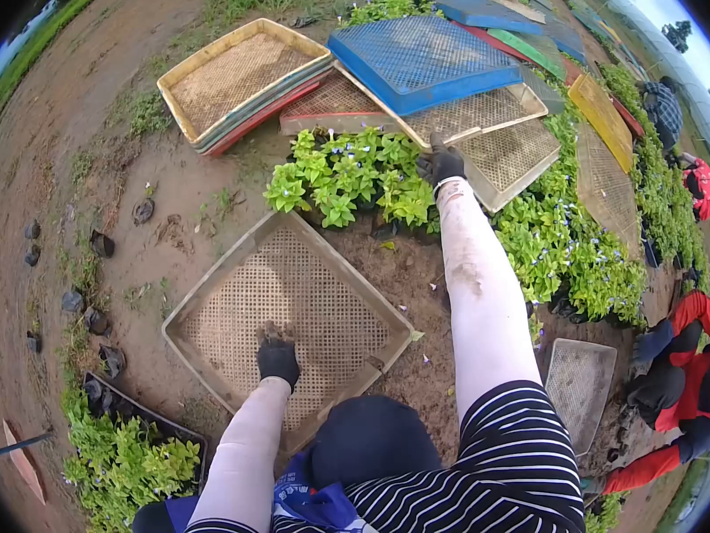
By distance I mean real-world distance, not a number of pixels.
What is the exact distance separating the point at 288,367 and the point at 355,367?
0.570 feet

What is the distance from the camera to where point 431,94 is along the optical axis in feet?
1.667

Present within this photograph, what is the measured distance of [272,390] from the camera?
1.362ft

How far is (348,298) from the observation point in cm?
63.4

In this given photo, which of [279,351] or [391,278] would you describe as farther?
[391,278]

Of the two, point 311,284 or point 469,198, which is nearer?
point 469,198

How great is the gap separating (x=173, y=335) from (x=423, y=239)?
2.108 feet

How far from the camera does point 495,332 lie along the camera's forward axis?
248mm

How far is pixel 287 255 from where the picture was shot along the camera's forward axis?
2.065 ft

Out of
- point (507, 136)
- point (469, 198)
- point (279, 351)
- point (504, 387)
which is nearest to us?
point (504, 387)

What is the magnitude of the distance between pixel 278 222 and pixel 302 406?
0.450 m

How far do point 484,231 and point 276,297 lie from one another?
468 mm

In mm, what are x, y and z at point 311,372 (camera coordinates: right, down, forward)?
(-103, 247, 603)

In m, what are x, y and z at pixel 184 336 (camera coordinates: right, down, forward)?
(-0.412, 0.166, 0.552)

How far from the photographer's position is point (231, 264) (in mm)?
588

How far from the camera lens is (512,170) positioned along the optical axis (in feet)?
1.846

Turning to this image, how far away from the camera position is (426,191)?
0.531m

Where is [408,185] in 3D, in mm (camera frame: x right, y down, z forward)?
(114, -172, 558)

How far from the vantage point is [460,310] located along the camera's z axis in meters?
0.303

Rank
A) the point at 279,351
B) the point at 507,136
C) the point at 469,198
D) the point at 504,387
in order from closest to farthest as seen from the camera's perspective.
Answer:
1. the point at 504,387
2. the point at 469,198
3. the point at 279,351
4. the point at 507,136

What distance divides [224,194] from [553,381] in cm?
110.9

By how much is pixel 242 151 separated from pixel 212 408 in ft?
2.235

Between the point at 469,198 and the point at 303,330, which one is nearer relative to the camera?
the point at 469,198
